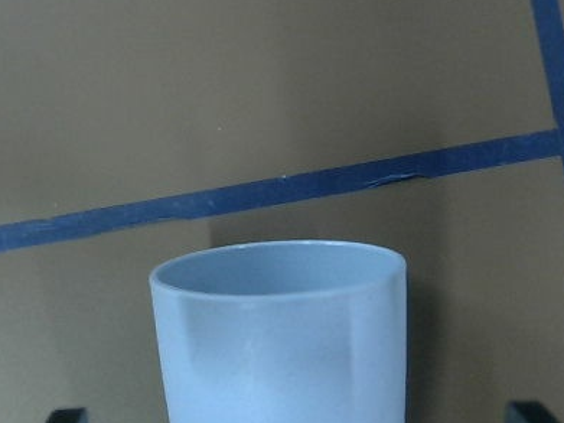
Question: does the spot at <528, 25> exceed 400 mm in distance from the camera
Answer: nope

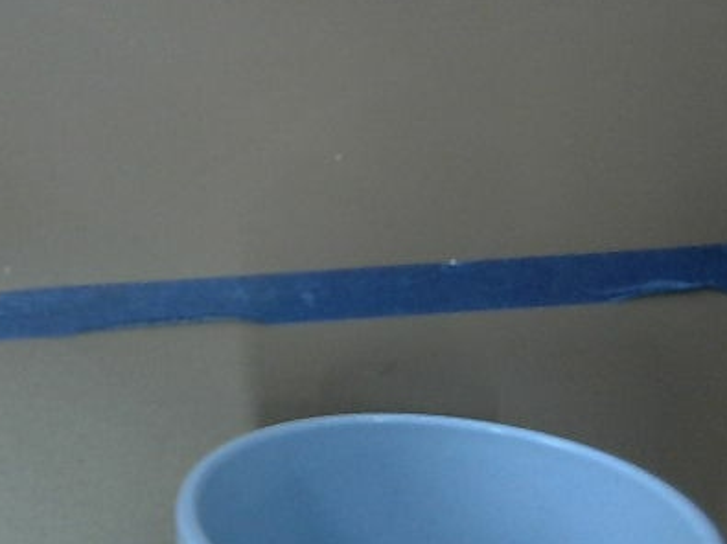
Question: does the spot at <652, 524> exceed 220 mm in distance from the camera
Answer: nope

